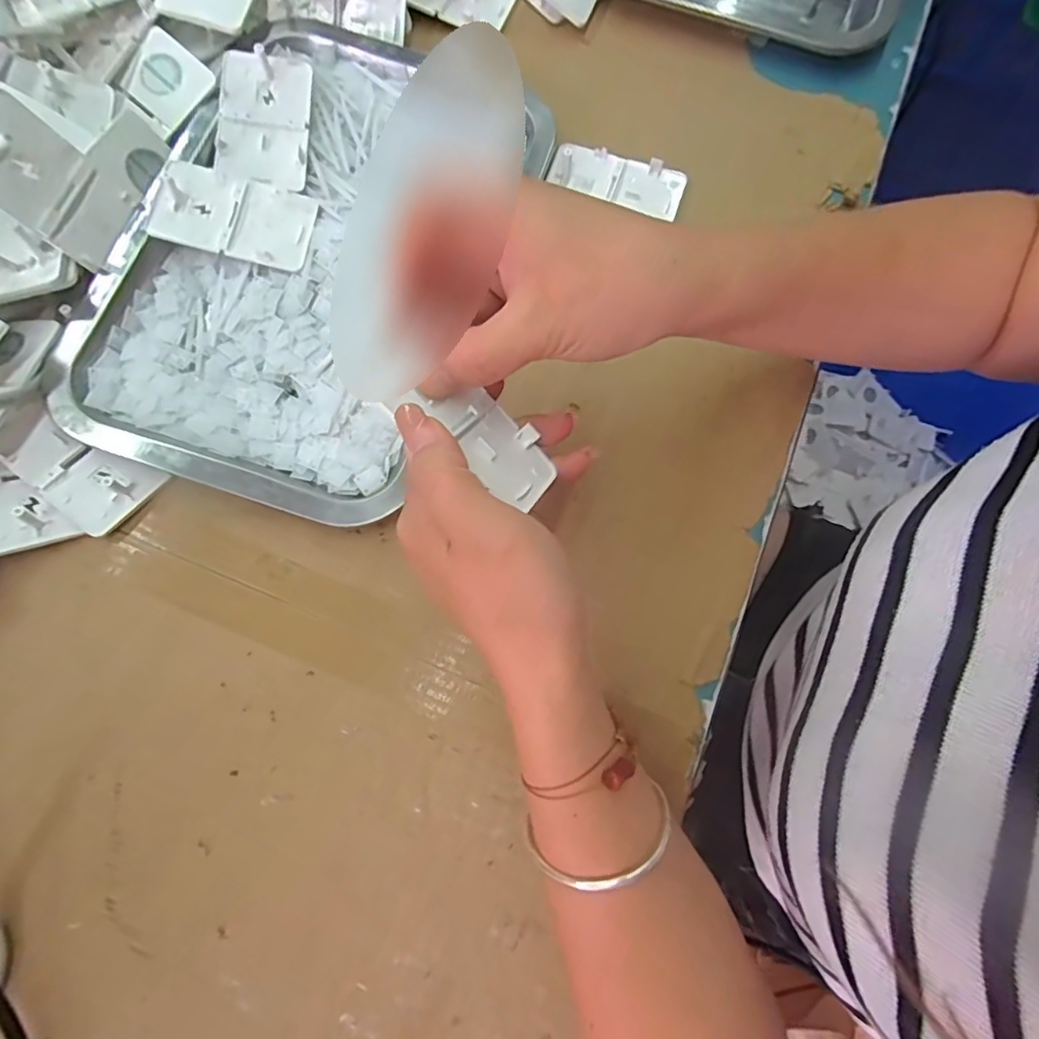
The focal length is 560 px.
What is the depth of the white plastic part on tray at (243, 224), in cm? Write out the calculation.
Edges: (155, 197), (310, 240)
Physical size ≈ 9.5 cm
Apparent size = √((310 - 155)² + (240 - 197)²) = 161 px
Distance from the camera = focal length · physical size / apparent size = 560 · 9.5 / 161 = 33.0 cm
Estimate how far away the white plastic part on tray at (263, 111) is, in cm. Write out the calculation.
Edges: (260, 46), (250, 179)
Physical size ≈ 8.2 cm
Apparent size = √((260 - 250)² + (179 - 46)²) = 133 px
Distance from the camera = focal length · physical size / apparent size = 560 · 8.2 / 133 = 34.5 cm
